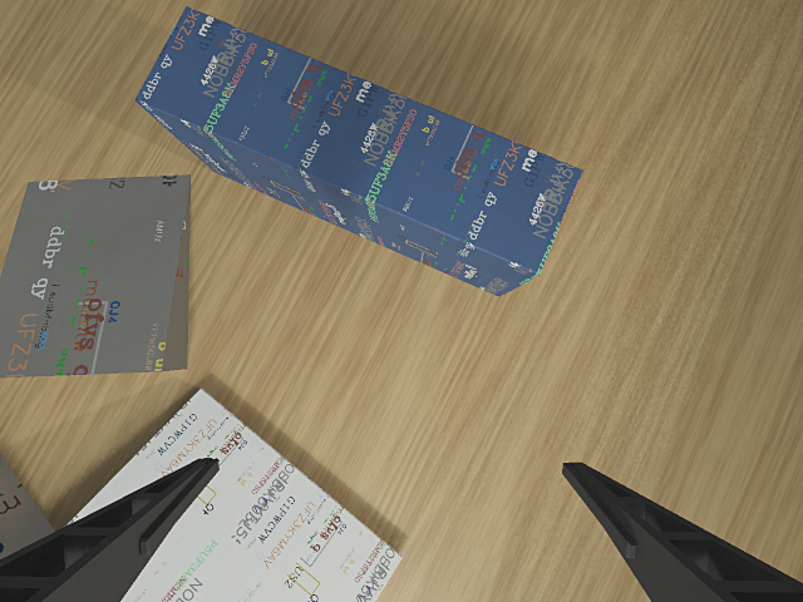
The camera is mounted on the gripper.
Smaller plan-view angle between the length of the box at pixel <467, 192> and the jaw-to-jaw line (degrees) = 23
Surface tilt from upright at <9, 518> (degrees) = 21
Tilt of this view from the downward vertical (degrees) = 6
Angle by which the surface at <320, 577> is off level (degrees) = 18
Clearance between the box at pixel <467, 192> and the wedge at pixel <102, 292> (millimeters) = 16
